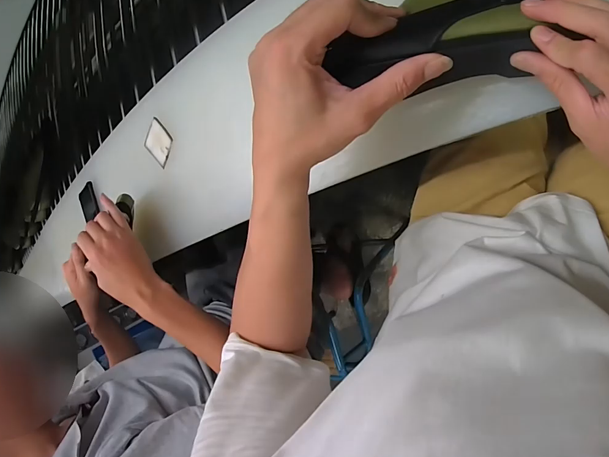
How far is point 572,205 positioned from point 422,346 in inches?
10.98

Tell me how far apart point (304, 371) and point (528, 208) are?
1.050 feet

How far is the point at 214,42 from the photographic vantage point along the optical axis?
1.403 feet

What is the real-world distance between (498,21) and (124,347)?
796 millimetres

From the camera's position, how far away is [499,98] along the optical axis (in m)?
0.28

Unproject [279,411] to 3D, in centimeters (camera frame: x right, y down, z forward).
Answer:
(-2.8, 15.3, 29.2)

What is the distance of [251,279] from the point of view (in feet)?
1.09

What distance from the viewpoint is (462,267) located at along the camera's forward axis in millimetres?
360

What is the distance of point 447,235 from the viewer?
410mm

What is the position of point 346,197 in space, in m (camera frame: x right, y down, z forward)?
(0.120, -0.089, 1.081)

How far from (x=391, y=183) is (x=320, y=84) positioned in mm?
928

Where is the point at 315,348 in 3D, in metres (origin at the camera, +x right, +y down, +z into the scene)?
(0.015, 0.232, 0.707)

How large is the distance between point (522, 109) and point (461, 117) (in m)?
0.06

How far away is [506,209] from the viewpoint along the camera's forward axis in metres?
0.40

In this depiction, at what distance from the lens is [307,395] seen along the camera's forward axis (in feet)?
1.07

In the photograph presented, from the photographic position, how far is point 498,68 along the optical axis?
0.23 metres

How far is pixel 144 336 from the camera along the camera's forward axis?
1195 mm
